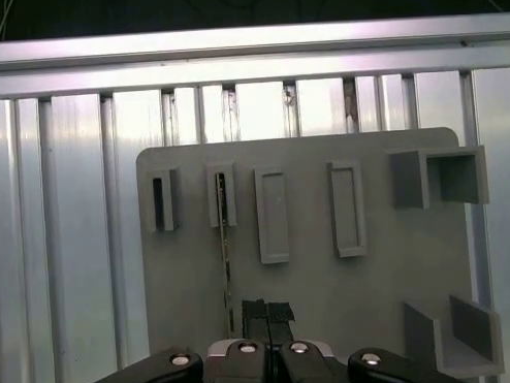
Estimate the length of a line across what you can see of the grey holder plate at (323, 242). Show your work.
Physical size ~ 20.6 cm
Edge pixels: (145, 273), (466, 251)
Apparent size = sqrt((466 - 145)**2 + (273 - 251)**2) = 322 px
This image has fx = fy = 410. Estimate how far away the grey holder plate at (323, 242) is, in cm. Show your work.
Distance = focal length * physical size / apparent size = 410 * 20.6 / 322 = 26.2 cm
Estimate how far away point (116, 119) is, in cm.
26.4
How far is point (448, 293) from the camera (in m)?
0.260
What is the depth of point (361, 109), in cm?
27.0
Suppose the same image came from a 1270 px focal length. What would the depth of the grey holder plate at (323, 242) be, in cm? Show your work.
Distance = focal length * physical size / apparent size = 1270 * 20.6 / 322 = 81.2 cm
